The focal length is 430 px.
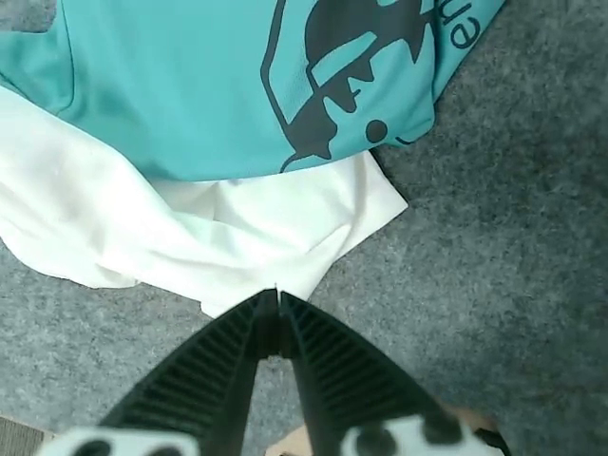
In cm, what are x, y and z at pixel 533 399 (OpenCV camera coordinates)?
(12.1, 8.9, 22.4)

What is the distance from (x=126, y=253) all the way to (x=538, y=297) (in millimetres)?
199

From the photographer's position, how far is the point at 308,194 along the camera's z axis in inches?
7.64

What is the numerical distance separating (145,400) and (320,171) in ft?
0.425

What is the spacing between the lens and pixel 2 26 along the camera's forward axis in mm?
226

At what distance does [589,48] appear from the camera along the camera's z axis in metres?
0.198

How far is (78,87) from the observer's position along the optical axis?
0.191m

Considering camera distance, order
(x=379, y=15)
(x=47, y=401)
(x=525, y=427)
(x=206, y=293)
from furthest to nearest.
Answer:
(x=47, y=401) > (x=525, y=427) > (x=206, y=293) > (x=379, y=15)

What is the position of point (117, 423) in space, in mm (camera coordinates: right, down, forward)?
(-34, 36, 80)

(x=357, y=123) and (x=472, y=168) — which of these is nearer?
(x=357, y=123)

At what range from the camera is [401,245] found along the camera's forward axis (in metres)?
0.220

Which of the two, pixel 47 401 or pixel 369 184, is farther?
pixel 47 401

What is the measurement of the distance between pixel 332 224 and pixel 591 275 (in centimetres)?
13.3

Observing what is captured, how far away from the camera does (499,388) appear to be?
22.5cm

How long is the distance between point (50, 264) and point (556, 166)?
0.250 m

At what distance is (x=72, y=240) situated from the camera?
0.576 ft

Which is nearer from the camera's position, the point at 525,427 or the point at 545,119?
the point at 545,119

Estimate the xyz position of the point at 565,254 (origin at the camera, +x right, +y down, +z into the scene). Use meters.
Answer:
(0.131, 0.012, 0.213)

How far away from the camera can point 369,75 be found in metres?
0.178

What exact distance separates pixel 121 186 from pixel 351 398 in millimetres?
133

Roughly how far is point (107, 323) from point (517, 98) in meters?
0.246

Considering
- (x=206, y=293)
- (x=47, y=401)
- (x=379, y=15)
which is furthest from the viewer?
(x=47, y=401)

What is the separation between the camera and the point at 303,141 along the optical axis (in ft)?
0.609
